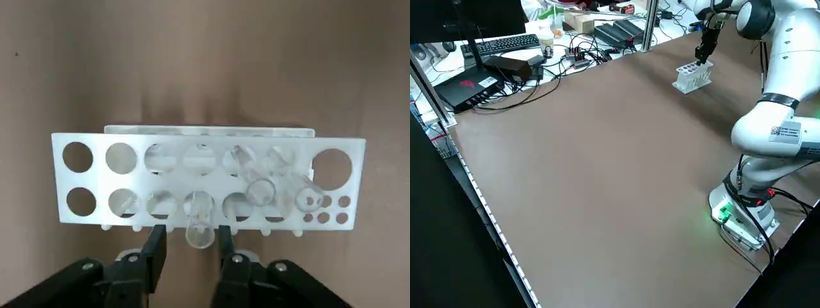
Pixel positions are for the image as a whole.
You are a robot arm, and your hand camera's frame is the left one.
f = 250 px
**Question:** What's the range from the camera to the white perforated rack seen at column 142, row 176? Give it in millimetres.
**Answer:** 180 millimetres

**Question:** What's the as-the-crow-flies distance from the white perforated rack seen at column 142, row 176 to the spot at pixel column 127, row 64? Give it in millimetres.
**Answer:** 140 millimetres

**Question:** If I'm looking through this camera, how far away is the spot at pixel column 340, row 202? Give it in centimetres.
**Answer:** 18.3 centimetres

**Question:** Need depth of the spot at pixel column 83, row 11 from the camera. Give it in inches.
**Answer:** 9.8 inches

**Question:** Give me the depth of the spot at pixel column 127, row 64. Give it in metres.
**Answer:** 0.258 metres

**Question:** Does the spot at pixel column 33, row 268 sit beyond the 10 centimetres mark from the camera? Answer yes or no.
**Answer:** yes

